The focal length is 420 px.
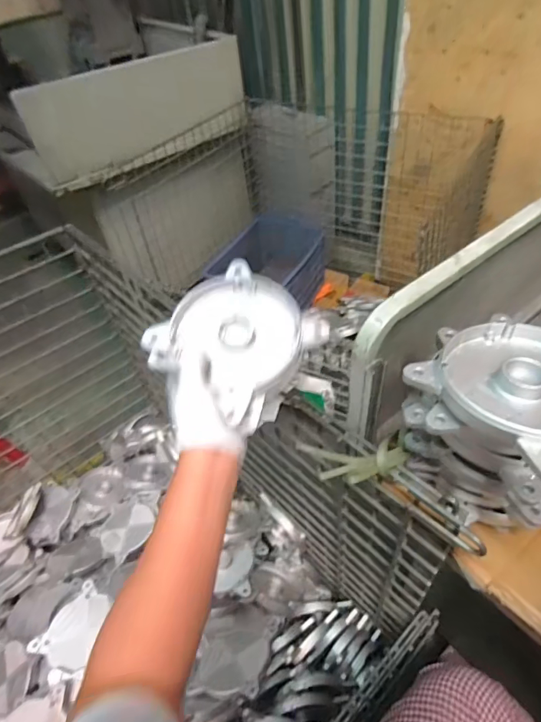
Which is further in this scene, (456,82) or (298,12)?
(298,12)

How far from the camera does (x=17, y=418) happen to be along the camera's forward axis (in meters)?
1.153

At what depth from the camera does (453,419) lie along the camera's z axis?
34.0 centimetres

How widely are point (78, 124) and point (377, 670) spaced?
1731 mm

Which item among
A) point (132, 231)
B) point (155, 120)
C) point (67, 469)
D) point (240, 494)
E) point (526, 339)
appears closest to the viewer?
point (526, 339)

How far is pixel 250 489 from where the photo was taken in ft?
3.569

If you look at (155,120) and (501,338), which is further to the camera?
(155,120)

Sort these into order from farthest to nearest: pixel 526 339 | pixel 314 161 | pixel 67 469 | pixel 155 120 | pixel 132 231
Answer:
pixel 314 161, pixel 155 120, pixel 132 231, pixel 67 469, pixel 526 339

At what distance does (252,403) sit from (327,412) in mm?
230

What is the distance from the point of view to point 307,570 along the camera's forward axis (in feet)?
2.913

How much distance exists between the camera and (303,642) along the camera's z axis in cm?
79.9

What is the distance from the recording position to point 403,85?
1.496 metres

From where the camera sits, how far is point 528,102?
123.6 cm

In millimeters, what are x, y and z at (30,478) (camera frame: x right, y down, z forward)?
(-710, 357, 1264)

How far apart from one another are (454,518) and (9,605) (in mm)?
1140

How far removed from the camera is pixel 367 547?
631mm

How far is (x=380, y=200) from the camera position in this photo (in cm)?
193.1

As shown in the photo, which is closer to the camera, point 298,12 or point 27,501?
point 27,501

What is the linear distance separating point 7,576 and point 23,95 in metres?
1.363

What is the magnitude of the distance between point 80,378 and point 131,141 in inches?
36.77

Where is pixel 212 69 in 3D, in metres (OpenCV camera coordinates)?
(-0.196, -1.016, 1.582)

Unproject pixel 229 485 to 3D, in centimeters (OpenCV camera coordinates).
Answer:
(-3.6, 11.5, 37.2)

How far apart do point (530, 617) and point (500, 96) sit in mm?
1461
